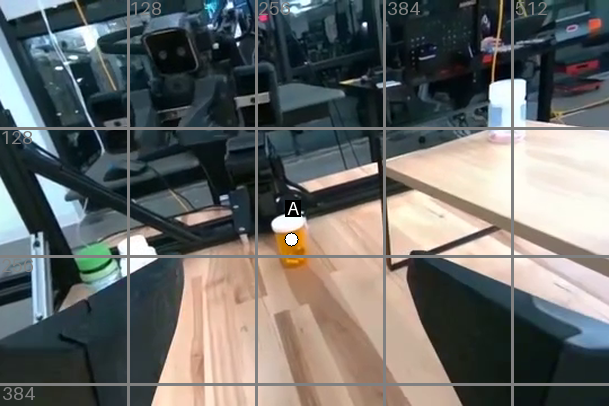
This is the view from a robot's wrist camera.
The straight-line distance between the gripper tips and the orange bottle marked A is 39.9 cm.
